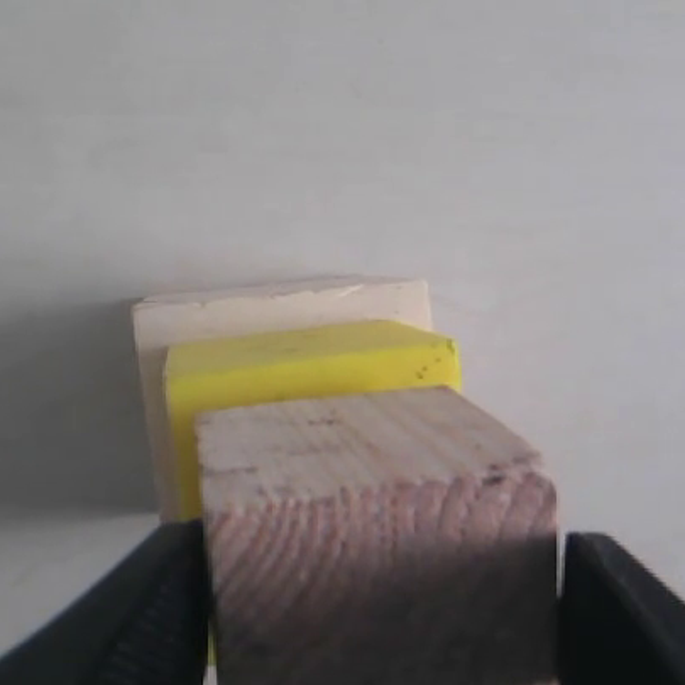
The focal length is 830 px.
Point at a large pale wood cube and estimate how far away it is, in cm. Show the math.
Pixel: (381, 525)
Endpoints: (215, 614), (555, 586)
Size in pixels = sqrt((555 - 215)^2 + (614 - 586)^2) = 341 px
True size ≈ 4.5 cm
Depth = focal length * true size / size in pixels = 830 * 4.5 / 341 = 11.0 cm
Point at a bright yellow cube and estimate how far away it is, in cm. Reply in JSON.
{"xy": [362, 356], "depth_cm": 16.8}
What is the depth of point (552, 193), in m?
0.314
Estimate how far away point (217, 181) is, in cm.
28.9
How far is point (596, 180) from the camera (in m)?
0.317
